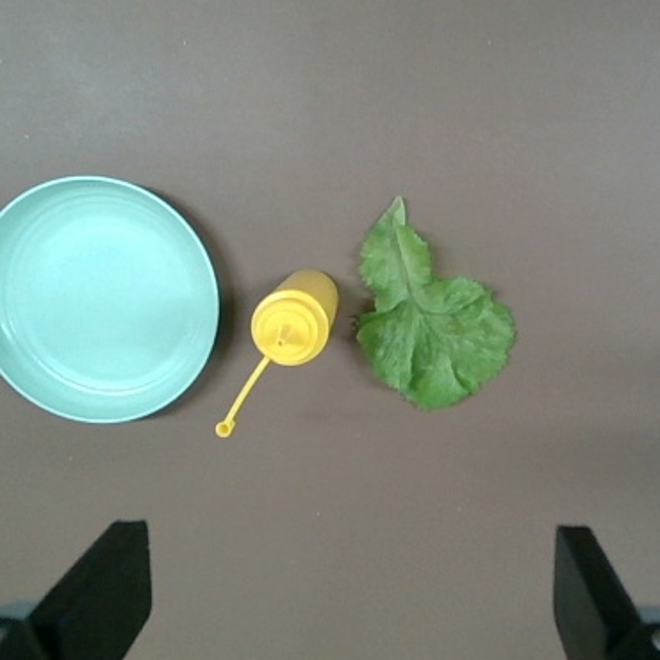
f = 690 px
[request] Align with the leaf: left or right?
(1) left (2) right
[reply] (2)
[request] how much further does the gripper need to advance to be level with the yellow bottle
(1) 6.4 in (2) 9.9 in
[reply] (2)
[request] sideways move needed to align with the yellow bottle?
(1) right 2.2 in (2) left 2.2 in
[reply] (2)
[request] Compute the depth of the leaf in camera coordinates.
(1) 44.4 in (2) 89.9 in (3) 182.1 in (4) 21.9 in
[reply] (4)
